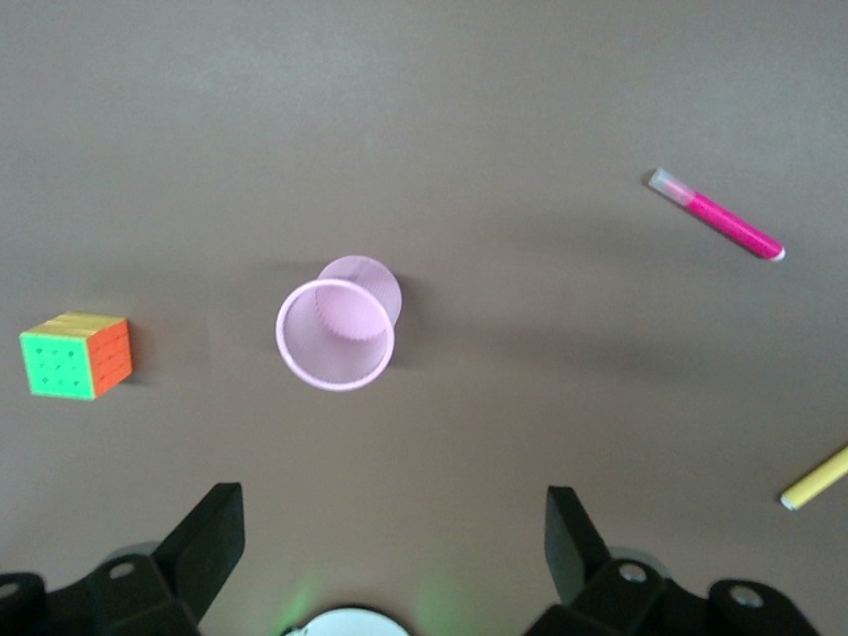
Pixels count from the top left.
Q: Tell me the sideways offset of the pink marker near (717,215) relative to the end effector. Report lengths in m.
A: Close to 0.254 m to the right.
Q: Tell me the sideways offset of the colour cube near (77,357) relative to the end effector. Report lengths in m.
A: Close to 0.301 m to the left.
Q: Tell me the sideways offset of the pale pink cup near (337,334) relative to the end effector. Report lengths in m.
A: Close to 0.075 m to the left.
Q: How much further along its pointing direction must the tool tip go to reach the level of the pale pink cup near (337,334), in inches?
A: About 12.8 in, forward only.
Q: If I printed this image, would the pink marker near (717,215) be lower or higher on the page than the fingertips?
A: The pink marker near (717,215) is higher in the image.
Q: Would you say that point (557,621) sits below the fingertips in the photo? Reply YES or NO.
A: YES.
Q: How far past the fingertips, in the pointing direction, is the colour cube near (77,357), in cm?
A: Something like 29.0 cm.
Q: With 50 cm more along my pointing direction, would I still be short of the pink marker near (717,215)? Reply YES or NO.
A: NO.
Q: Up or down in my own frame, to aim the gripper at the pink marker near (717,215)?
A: Shift up.
